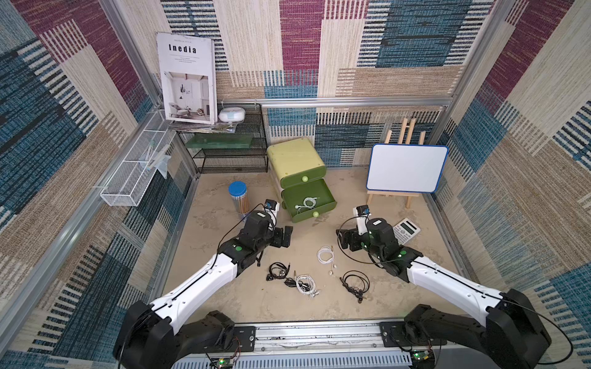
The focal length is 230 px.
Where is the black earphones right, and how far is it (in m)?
(357, 282), 0.867 m
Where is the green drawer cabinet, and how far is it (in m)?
(298, 171), 0.924 m
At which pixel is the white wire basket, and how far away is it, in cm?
(126, 184), 71.9 cm
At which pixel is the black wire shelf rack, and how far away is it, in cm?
(244, 150), 116.5 cm
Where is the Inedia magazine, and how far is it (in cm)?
(189, 62), 77.2 cm
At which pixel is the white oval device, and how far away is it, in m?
(231, 114), 0.883 m
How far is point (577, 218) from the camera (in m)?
0.554
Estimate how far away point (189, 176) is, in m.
1.237
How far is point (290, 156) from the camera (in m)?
0.976
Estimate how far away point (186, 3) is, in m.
0.712
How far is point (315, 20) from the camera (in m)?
0.750
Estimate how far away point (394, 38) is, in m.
0.796
